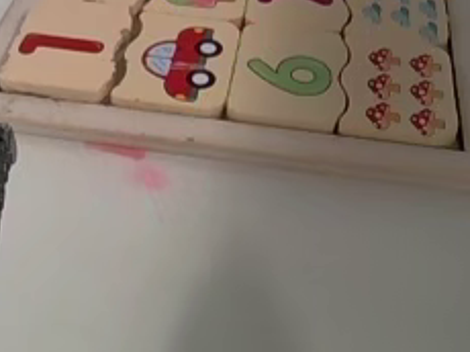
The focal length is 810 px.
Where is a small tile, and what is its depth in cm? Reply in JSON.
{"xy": [180, 58], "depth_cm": 21.0}
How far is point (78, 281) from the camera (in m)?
0.159
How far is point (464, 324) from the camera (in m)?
0.156
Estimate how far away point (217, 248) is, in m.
0.167
